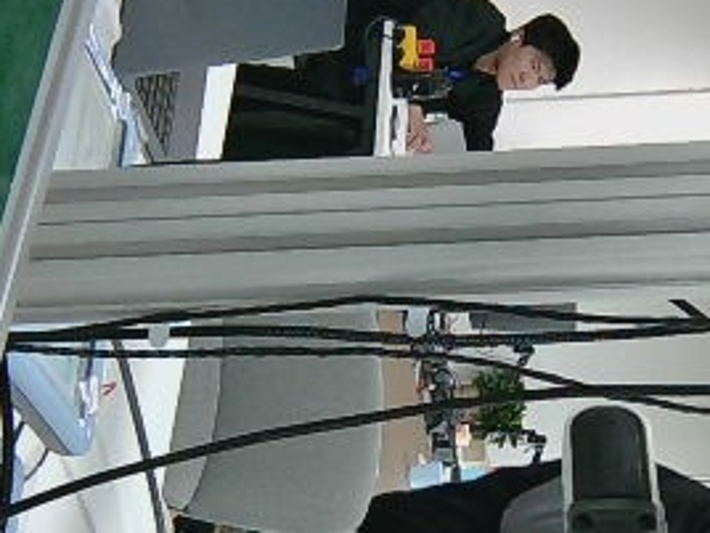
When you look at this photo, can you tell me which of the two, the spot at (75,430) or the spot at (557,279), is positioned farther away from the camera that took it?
I'd go with the spot at (75,430).
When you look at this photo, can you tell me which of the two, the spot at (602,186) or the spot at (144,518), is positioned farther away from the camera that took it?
I'd go with the spot at (144,518).
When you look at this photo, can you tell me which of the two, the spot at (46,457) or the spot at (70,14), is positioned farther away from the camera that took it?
I'd go with the spot at (46,457).
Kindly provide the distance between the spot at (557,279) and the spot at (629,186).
I get 4.6 cm.
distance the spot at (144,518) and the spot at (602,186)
Somewhere around 84.3 cm.
